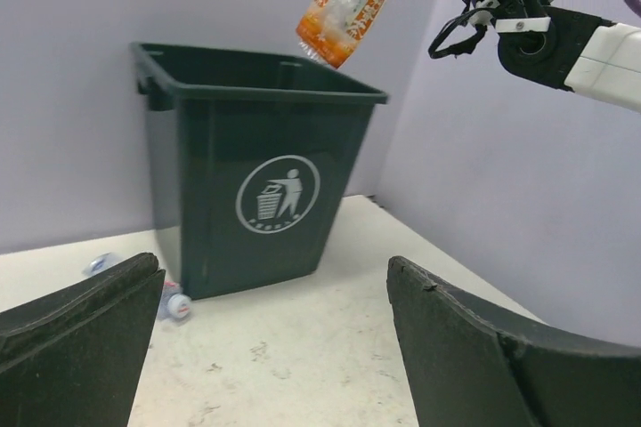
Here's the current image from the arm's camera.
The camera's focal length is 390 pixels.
<question>Left or right in the image: which way should the bin near <257, 116> be moved to line up with the gripper?</question>
<answer>right</answer>
<question>Picture-wise, is the bin near <257, 116> up or down from the bottle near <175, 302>?</question>
<answer>up</answer>
<question>So, is the bottle currently left of my fingers? Return a boolean.</question>
<answer>true</answer>
